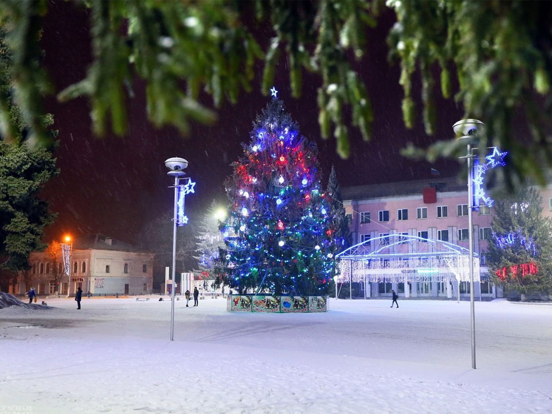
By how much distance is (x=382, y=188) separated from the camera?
71612 millimetres

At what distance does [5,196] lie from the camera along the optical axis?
29448mm

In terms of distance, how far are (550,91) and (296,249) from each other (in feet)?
91.8

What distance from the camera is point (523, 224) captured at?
5258 cm

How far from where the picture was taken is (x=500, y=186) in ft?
8.56

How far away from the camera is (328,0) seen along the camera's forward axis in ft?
8.32

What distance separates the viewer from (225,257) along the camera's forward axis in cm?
3157

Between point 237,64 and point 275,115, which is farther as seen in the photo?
point 275,115

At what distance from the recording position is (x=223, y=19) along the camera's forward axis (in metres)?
2.13

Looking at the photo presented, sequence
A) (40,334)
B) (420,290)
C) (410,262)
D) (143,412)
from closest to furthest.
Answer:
(143,412) < (40,334) < (410,262) < (420,290)

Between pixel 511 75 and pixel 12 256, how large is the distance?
31.6m

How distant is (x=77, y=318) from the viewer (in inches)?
988

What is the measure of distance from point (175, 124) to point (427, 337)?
1637cm

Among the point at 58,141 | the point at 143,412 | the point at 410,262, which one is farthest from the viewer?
the point at 410,262

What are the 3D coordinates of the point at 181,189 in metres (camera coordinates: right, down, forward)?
(-3.33, -0.63, 19.35)

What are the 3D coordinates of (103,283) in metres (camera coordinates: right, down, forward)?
(-24.89, 10.99, 78.91)

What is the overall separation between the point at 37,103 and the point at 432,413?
6.62 m

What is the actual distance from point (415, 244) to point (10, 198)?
40541 mm

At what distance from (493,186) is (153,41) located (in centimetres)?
162

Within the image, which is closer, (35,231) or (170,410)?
(170,410)

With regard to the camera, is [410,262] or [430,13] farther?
[410,262]

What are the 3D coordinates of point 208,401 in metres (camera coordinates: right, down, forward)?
(-0.95, 2.74, 7.71)

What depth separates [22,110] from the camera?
2127 mm
